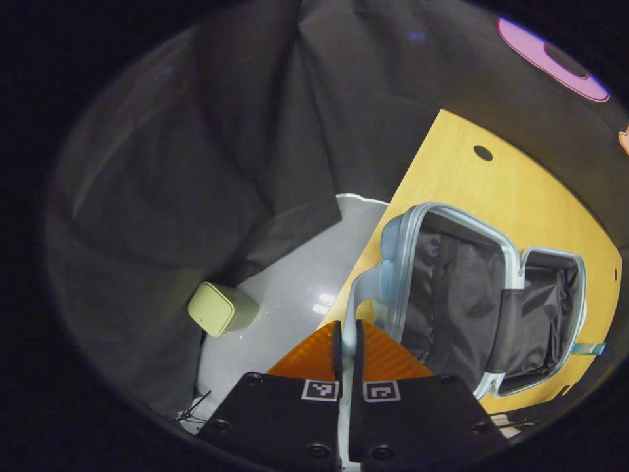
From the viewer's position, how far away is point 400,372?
7.3cm

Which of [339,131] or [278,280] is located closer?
[339,131]

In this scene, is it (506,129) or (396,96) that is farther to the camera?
(396,96)

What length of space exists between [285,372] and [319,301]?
0.91m

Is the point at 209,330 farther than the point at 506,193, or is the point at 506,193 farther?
the point at 209,330

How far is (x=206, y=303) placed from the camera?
680 millimetres

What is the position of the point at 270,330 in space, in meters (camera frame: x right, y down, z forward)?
(-0.238, 0.524, 0.930)

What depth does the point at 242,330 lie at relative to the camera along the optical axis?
0.95 meters

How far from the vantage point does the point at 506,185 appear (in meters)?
0.30

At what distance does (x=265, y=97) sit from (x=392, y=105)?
1.217 ft

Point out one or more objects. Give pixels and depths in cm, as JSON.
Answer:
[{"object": "grey floor", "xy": [301, 295], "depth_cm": 96.2}]

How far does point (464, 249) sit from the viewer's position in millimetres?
241

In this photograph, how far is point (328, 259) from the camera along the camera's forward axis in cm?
99.5

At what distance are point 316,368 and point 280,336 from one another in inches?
38.53

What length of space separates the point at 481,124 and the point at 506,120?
84mm

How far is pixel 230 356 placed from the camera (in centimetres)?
91.1

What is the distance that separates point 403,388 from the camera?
5.5cm

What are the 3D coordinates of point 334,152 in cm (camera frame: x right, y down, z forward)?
(6.8, -37.7, 77.2)
